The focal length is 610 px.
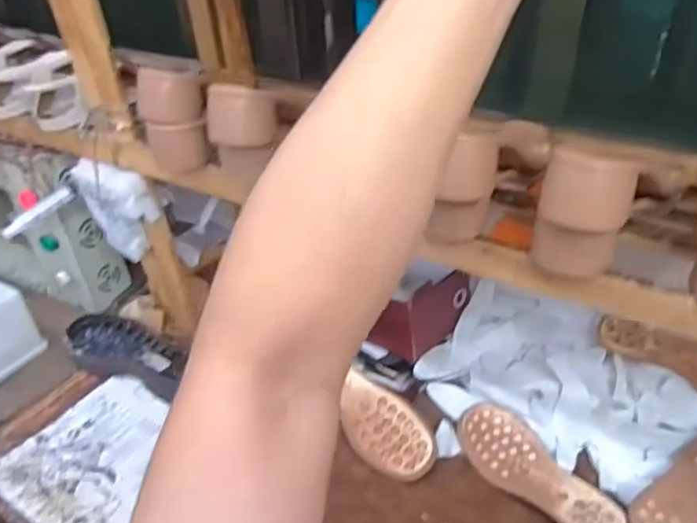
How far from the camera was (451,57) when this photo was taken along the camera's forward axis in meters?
0.262

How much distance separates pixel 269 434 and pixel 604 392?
0.643 meters

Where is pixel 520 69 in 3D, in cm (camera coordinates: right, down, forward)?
(22.7, -24.8, 82.2)

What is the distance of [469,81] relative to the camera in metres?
0.275

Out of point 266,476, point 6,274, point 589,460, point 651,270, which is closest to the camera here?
point 266,476

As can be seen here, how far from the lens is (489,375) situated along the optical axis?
81.3cm

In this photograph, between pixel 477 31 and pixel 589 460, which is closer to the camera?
pixel 477 31

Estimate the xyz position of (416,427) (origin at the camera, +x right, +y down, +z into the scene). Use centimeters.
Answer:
(8.7, 21.5, 76.0)

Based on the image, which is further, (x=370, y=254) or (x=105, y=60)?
(x=105, y=60)

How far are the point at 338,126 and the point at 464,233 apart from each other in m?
0.320

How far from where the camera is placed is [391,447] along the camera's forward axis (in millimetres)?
749

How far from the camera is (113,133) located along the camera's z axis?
0.766m

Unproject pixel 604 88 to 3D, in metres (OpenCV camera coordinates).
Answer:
(0.332, -0.219, 0.805)

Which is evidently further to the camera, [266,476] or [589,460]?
[589,460]

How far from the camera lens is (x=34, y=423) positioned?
84.7cm

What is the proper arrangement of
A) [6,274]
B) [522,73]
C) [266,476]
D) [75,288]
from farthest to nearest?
[6,274]
[75,288]
[522,73]
[266,476]

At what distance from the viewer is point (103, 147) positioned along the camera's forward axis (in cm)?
78.5

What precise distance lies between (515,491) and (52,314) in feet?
2.722

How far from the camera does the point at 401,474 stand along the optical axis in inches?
28.62

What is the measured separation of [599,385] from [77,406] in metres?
0.728

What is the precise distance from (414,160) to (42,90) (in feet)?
2.422

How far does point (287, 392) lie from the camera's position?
26.5 centimetres

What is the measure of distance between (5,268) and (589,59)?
3.449ft
